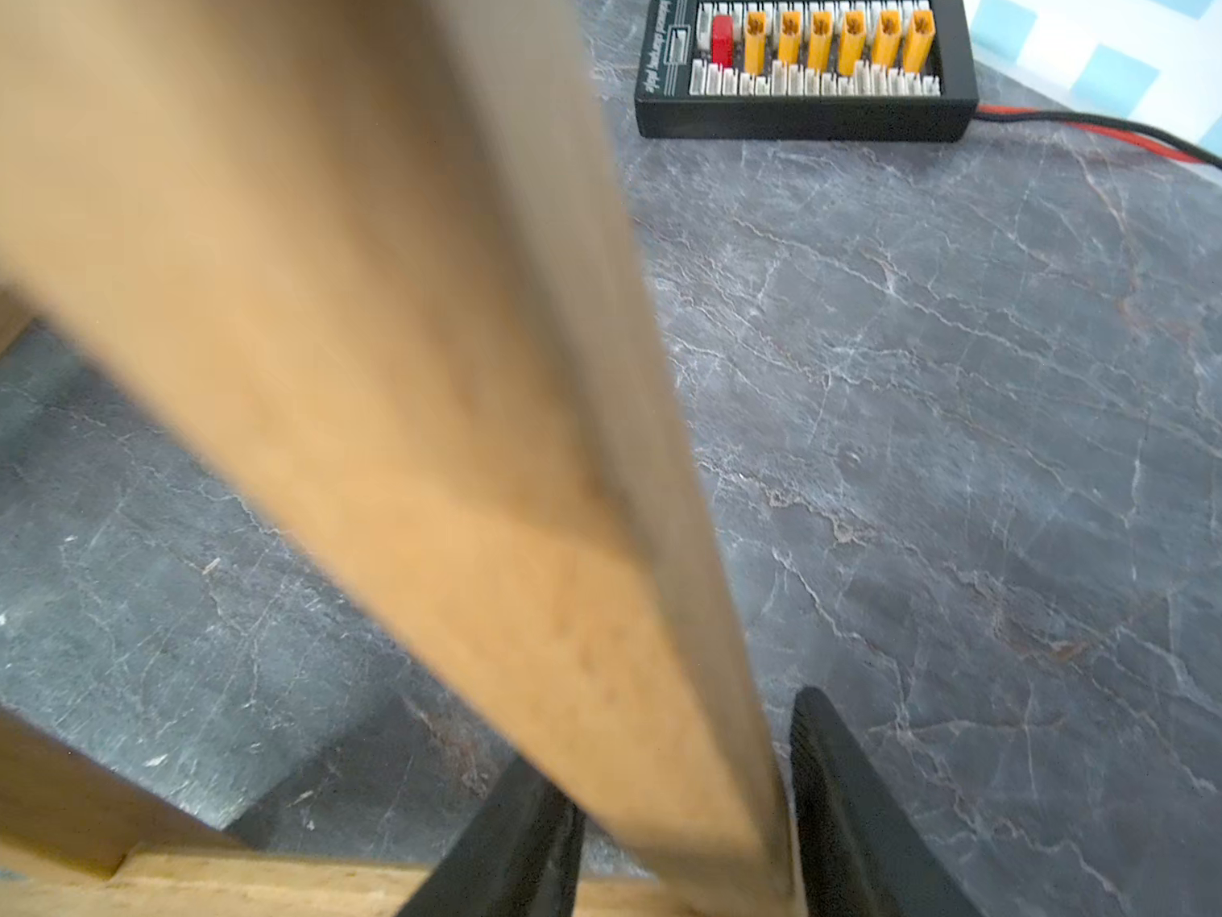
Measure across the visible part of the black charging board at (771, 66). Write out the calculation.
True size ≈ 15.3 cm
Edges: (639, 66), (974, 66)
Size in the image = 974 - 639 = 335 px
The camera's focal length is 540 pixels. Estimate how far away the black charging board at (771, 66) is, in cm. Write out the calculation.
Depth = focal length × true size / size in the image = 540 × 15.3 / 335 = 24.7 cm
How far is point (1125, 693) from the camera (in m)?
0.16
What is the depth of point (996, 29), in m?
0.28
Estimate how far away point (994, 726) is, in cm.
16.2
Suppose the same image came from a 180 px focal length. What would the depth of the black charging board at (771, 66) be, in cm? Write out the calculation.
Depth = focal length × true size / size in the image = 180 × 15.3 / 335 = 8.2 cm
